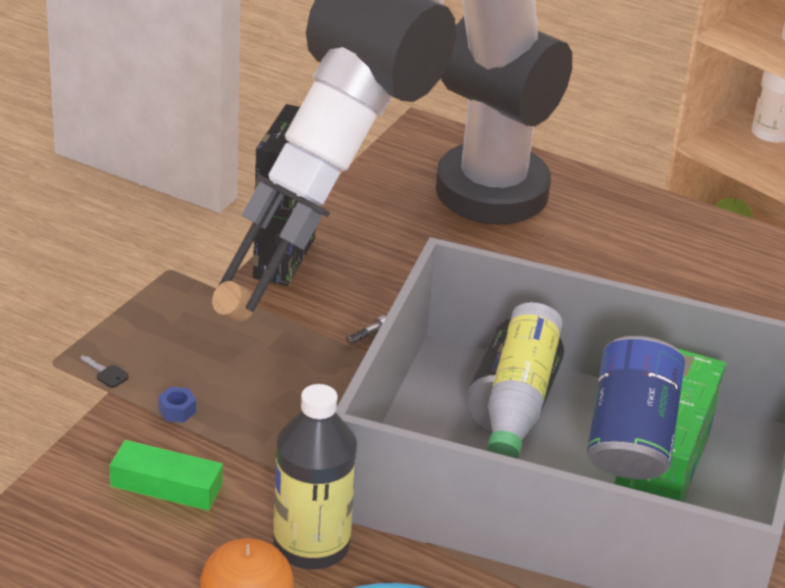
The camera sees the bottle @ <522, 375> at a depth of 5 feet.
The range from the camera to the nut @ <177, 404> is 6 feet.
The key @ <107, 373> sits 6 feet from the camera.
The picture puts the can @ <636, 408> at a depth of 5 feet.
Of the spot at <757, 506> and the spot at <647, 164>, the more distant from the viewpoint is the spot at <647, 164>.
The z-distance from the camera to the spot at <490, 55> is 6 feet.
